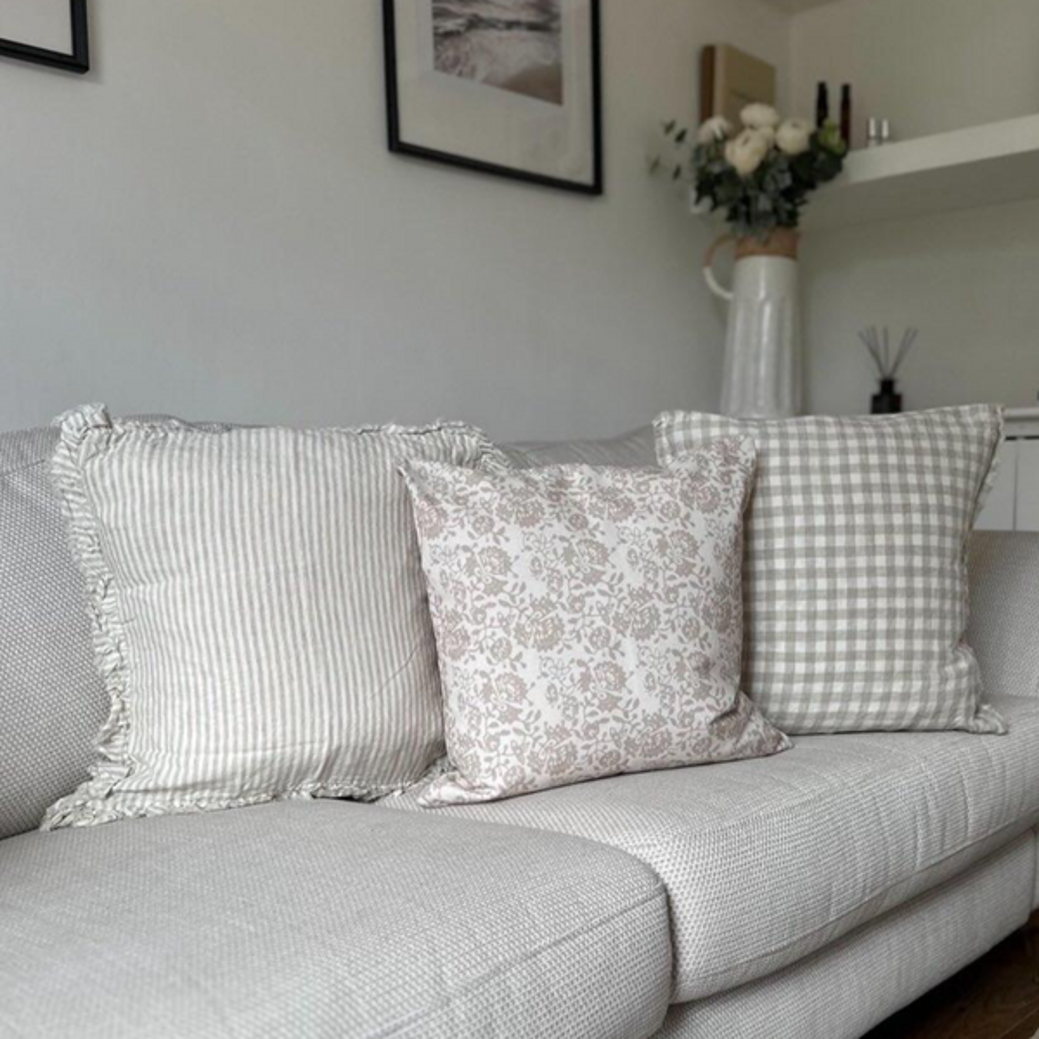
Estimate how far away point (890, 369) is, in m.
3.441
